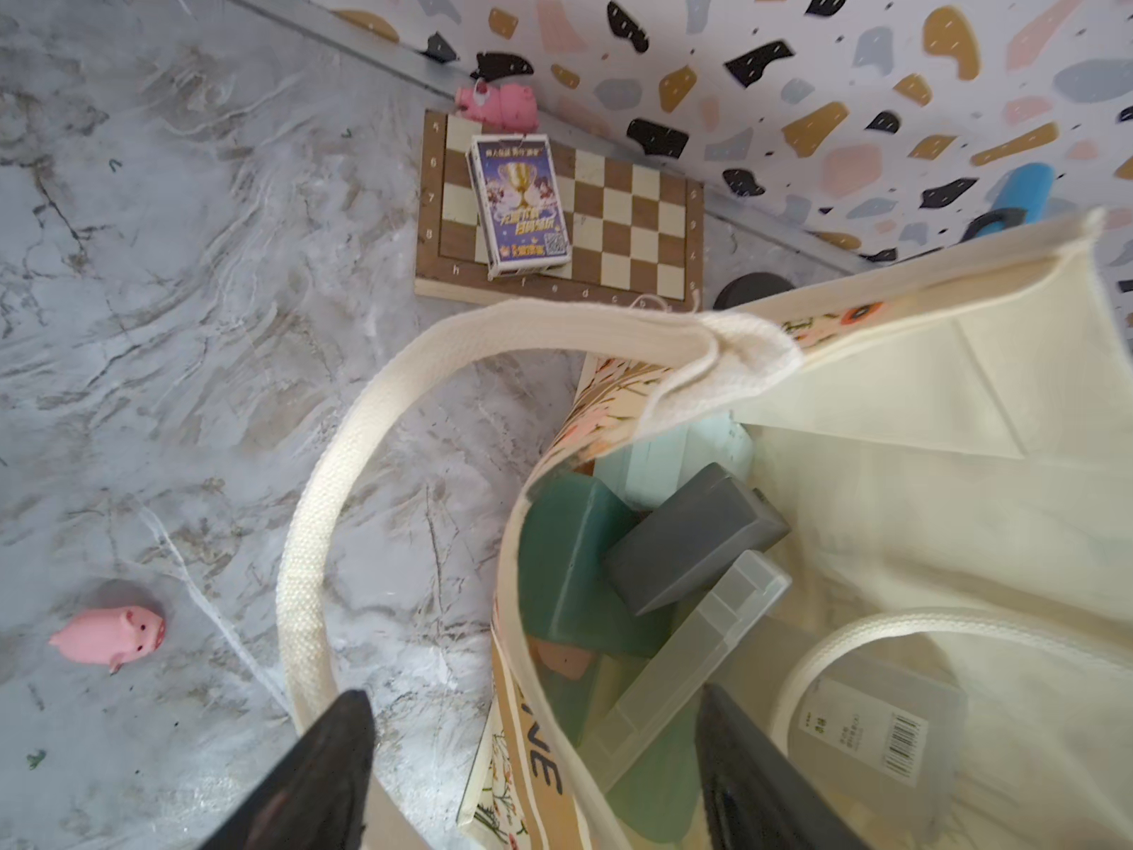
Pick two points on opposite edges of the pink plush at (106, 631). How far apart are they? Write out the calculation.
Physical span ≈ 3.4 cm
Edge pixels: (94, 609), (124, 663)
Span in pixels = sqrt((124 - 94)^2 + (663 - 609)^2) = 62 px
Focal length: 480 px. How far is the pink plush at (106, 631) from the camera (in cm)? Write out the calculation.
Depth = focal length * physical span / span in pixels = 480 * 3.4 / 62 = 26.3 cm
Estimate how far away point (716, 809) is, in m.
0.083
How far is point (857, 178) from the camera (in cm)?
43.7
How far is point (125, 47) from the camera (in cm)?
32.0
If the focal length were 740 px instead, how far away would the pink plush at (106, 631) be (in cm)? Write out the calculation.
Depth = focal length * physical span / span in pixels = 740 * 3.4 / 62 = 40.6 cm
